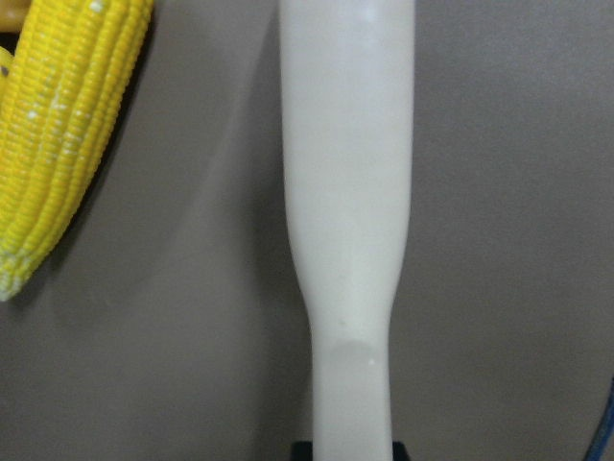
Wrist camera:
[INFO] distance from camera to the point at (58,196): 21.0 cm
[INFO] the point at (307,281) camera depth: 13.1 cm
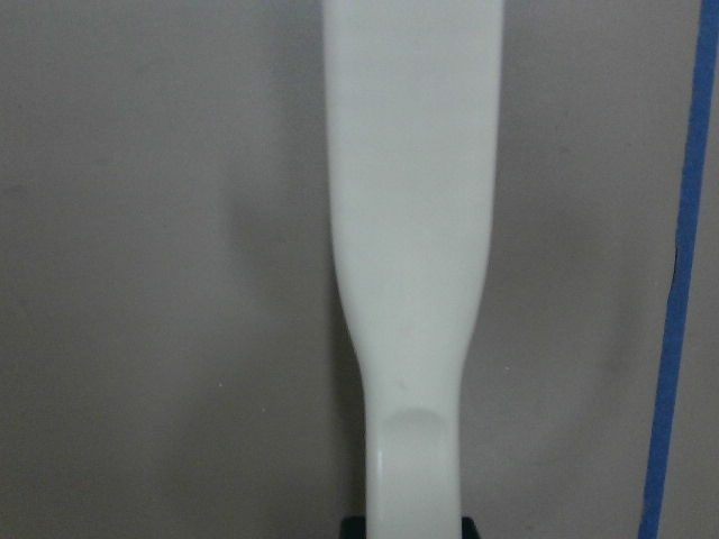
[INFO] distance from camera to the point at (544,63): 24.7 cm
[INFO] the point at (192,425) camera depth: 27.3 cm
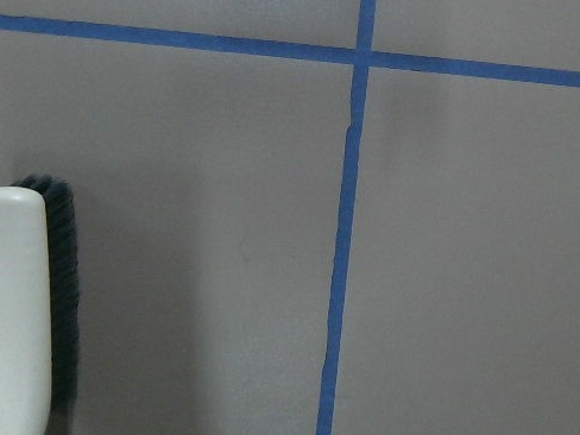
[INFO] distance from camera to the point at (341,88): 35.5 cm
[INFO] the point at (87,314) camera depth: 36.1 cm
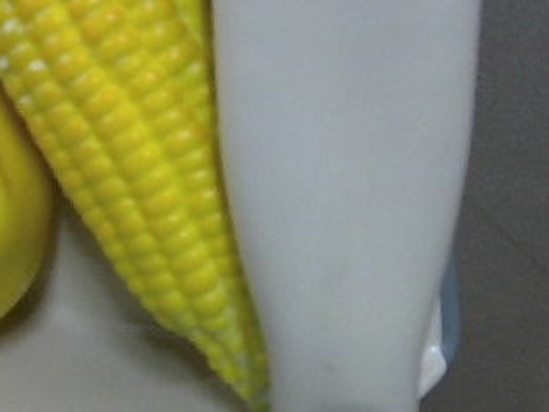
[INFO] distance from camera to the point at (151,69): 13.1 cm
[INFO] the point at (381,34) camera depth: 11.7 cm
